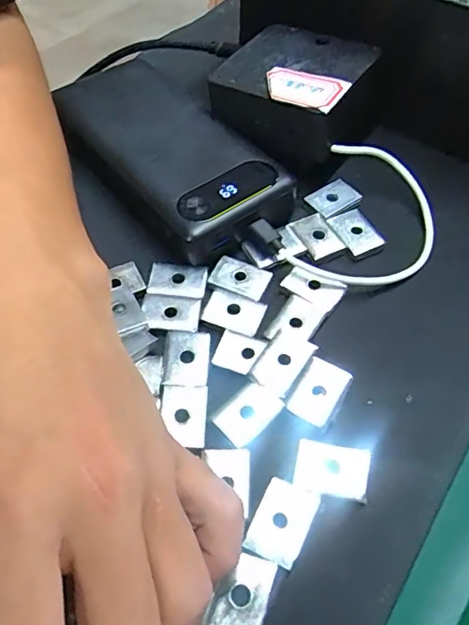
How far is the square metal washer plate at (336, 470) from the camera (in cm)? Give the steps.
Edges: (294, 464), (368, 476)
Actual size ≈ 2.9 cm
Size in pixels = √((368 - 294)² + (476 - 464)²) = 75 px
Focal length ≈ 530 px
Depth = focal length × actual size / size in pixels = 530 × 2.9 / 75 = 20.5 cm
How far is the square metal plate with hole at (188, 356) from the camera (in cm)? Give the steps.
Edges: (186, 332), (186, 387)
Actual size ≈ 2.5 cm
Size in pixels = 387 - 332 = 55 px
Depth = focal length × actual size / size in pixels = 530 × 2.5 / 55 = 24.1 cm
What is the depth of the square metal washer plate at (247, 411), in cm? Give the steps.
Edges: (224, 435), (272, 392)
Actual size ≈ 2.7 cm
Size in pixels = √((272 - 224)² + (435 - 392)²) = 64 px
Depth = focal length × actual size / size in pixels = 530 × 2.7 / 64 = 22.4 cm
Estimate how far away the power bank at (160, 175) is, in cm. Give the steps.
Edges: (69, 85), (234, 246)
Actual size ≈ 13.1 cm
Size in pixels = √((234 - 69)² + (246 - 85)²) = 231 px
Depth = focal length × actual size / size in pixels = 530 × 13.1 / 231 = 30.1 cm
